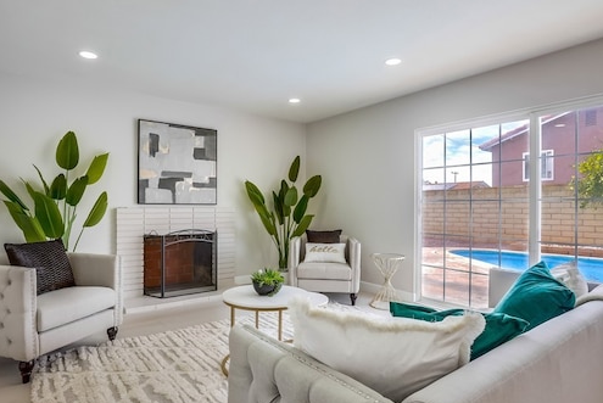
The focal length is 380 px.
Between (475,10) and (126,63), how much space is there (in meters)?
2.88

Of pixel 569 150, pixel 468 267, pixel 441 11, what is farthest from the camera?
pixel 468 267

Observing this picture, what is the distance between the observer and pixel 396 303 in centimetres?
131

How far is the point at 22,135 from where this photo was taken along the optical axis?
3698mm

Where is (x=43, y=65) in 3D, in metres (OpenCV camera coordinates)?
(-2.39, -1.26, 3.48)

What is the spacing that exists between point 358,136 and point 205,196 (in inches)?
84.4

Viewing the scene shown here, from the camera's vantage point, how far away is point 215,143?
496 cm

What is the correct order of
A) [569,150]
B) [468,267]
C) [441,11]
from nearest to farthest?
[441,11] < [569,150] < [468,267]

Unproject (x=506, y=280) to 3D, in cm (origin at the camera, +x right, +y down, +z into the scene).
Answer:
(141, 55, 268)

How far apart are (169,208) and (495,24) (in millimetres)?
3698

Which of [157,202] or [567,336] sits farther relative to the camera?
[157,202]

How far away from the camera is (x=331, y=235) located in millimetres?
4824

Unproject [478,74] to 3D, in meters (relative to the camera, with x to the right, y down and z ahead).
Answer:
(1.73, -1.24, 3.85)

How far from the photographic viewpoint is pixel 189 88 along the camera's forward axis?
417 centimetres

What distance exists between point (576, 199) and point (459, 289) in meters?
1.39

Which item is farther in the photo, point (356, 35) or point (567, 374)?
point (356, 35)

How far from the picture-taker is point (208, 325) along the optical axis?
343cm

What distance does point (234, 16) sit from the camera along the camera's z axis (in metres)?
2.64

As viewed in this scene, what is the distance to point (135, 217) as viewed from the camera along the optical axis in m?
4.30

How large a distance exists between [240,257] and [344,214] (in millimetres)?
1539

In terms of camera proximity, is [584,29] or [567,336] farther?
[584,29]

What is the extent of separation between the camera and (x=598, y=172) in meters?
3.15

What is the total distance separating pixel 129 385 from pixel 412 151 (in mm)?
3594
